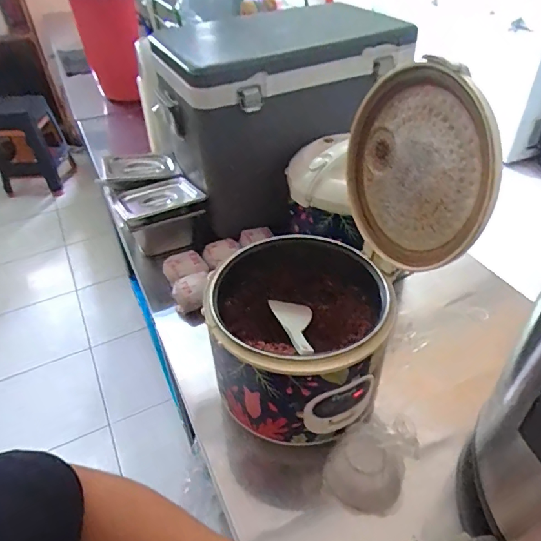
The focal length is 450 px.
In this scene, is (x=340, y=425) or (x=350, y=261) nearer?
(x=340, y=425)

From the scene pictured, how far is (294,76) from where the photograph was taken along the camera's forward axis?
0.830 metres

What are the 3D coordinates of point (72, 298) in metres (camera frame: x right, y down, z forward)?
(-0.874, 0.124, 1.972)

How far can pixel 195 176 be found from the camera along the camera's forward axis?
3.206ft

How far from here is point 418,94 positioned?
0.543 m

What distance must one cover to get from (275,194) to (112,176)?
374 millimetres

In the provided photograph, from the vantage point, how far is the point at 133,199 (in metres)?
0.984

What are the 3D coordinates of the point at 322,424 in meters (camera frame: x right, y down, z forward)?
(0.069, 0.203, 0.590)

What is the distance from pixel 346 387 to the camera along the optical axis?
550 millimetres

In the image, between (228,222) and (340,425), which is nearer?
(340,425)

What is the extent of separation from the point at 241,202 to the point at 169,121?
241mm

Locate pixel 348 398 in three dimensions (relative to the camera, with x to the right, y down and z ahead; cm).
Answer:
(9.9, 16.3, 56.9)

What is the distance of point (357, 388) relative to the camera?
0.564 metres

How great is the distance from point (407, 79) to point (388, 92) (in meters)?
0.032

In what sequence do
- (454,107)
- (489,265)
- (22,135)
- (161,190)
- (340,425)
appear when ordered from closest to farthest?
(454,107) → (340,425) → (489,265) → (161,190) → (22,135)

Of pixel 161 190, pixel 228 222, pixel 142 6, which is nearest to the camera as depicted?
pixel 161 190

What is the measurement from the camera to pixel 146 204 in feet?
3.164

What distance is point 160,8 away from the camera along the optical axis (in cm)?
118.3

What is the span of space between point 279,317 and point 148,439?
1.271 meters

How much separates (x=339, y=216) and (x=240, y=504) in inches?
31.18

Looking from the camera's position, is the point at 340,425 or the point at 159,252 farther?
the point at 159,252

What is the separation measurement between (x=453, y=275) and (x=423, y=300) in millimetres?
79

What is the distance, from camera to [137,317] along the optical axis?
1.892 m
